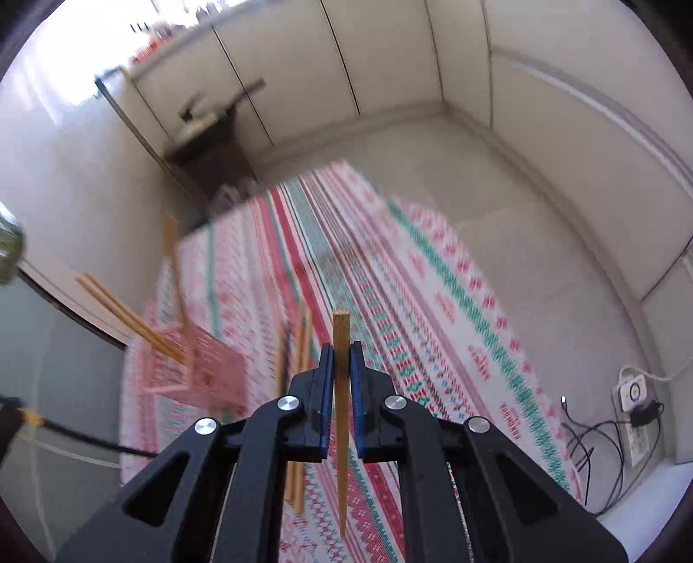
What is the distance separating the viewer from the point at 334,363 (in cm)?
11.3

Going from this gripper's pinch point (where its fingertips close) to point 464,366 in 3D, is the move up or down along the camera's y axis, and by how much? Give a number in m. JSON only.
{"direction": "down", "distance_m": 0.043}

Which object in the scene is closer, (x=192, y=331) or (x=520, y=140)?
(x=192, y=331)

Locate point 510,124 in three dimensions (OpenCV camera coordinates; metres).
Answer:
(0.529, -0.506, 0.597)

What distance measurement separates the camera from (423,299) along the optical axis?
0.959 feet

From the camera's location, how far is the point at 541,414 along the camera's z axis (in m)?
0.182

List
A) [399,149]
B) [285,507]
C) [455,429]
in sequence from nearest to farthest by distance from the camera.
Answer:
1. [455,429]
2. [285,507]
3. [399,149]

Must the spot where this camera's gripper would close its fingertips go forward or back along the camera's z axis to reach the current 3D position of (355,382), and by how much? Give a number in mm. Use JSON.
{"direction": "back", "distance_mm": 39}

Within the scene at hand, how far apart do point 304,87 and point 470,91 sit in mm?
645

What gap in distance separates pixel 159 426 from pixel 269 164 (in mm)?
1136

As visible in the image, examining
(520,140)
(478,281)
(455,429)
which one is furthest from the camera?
(520,140)

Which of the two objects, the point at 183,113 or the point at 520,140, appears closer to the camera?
the point at 520,140

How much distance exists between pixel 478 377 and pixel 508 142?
831 mm

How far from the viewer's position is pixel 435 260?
31.4 centimetres

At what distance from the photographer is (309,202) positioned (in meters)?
0.437

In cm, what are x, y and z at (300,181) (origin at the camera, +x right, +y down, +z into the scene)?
(-7.9, -20.2, 48.2)

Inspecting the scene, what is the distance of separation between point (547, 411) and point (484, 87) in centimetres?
94.1

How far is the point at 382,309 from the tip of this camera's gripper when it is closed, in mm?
177

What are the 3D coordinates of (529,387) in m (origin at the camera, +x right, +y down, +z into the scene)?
(0.181, 0.098, 0.198)

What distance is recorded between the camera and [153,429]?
28.8 cm

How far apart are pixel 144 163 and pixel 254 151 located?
500 millimetres

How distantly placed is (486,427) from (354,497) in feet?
0.699

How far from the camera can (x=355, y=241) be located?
35.4cm

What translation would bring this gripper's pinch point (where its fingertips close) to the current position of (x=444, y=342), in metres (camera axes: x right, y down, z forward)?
(0.104, 0.022, 0.128)

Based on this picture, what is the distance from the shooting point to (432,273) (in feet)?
1.001

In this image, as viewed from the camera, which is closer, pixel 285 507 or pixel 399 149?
pixel 285 507

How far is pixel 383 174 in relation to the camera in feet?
2.818
